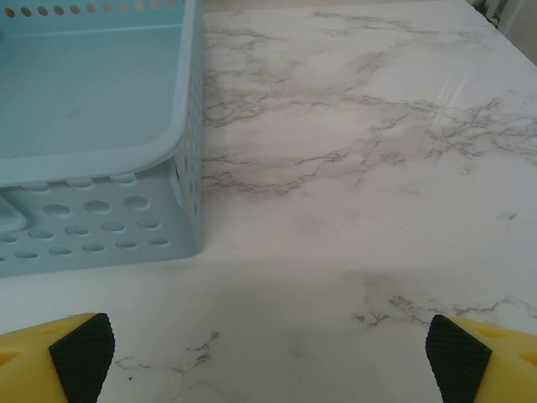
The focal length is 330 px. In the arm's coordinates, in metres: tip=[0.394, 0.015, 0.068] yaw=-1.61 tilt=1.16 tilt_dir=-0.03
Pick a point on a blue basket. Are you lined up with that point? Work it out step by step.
Blue basket: at (101, 79)
Going straight down, the gripper lands at: (273, 378)
Gap right in the image ≈ -0.139 m
Gap up in the image ≈ 0.215 m
Image right, in the arm's axes = (cos(yaw), sin(yaw)) = (cos(-1.61), sin(-1.61)) = (-0.039, -0.999)
Image up, in the arm's axes = (-sin(yaw), cos(yaw)) = (0.999, -0.039)
Move = gap right × image right + gap up × image up = -0.139 × (-0.039, -0.999) + 0.215 × (0.999, -0.039) = (0.220, 0.130) m
Target = tip + move = (0.394, 0.015) + (0.220, 0.130) = (0.614, 0.145) m
Length of the move = √(0.220² + 0.130²) = 0.256 m
Lined up (within 0.02 m)? 0.256 ≥ 0.02, so no
